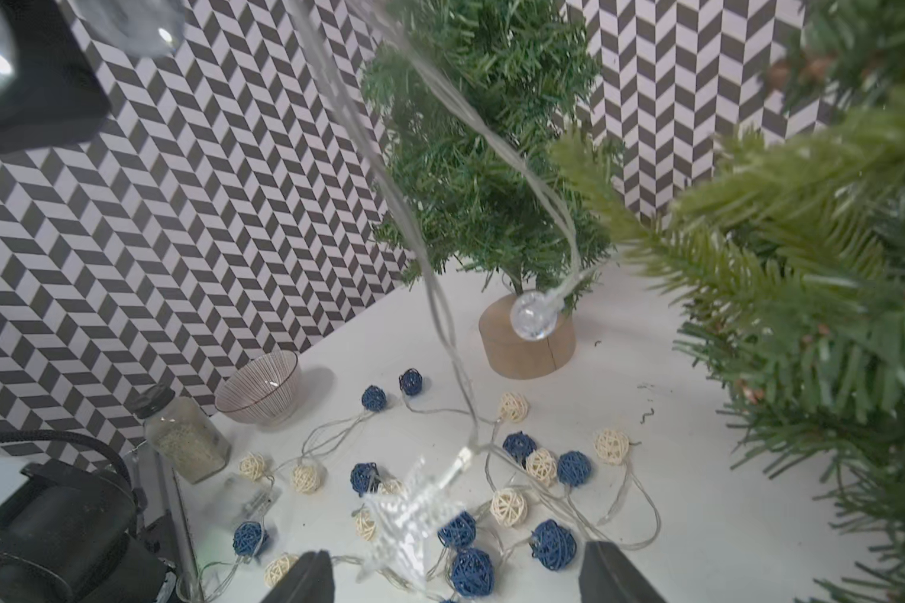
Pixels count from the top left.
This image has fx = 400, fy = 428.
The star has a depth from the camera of 35 cm.
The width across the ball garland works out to 3 cm.
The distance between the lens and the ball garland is 29 cm.
